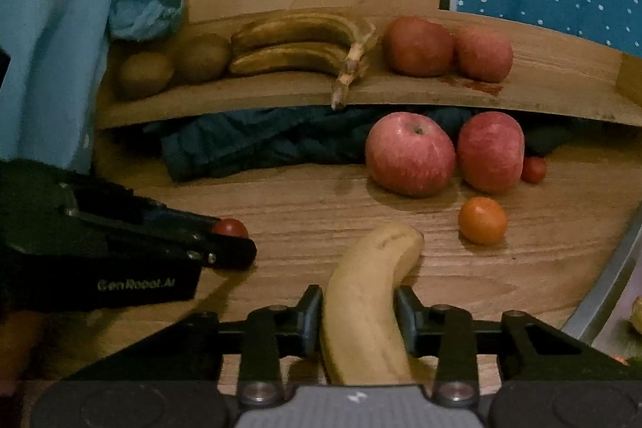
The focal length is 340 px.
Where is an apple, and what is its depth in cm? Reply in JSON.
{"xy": [408, 151], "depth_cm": 22.6}
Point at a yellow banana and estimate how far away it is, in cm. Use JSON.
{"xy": [361, 341], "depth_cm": 11.2}
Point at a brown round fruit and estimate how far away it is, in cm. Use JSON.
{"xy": [418, 47], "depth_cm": 27.3}
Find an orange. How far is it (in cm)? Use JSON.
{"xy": [481, 218], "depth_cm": 19.8}
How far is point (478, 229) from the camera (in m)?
0.20
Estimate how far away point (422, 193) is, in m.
0.24
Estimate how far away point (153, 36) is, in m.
0.26
